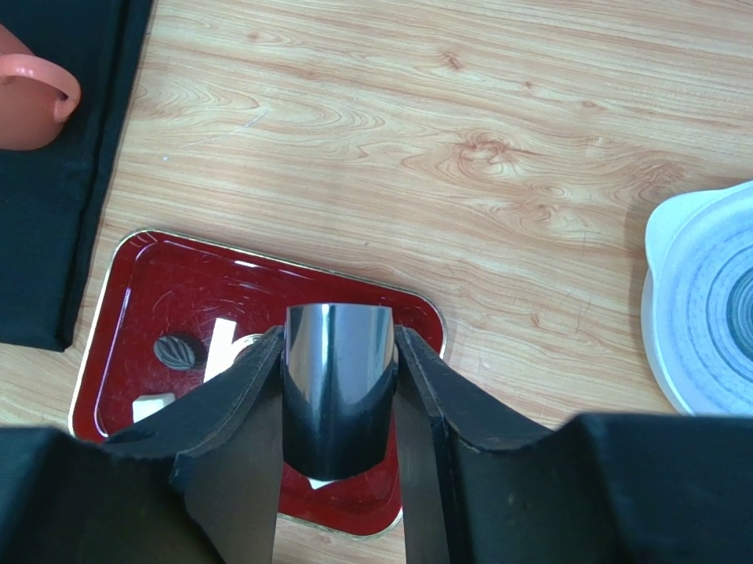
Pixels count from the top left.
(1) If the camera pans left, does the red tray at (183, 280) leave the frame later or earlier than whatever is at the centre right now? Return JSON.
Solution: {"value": "later"}
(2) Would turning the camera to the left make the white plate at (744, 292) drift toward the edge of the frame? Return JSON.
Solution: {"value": "yes"}
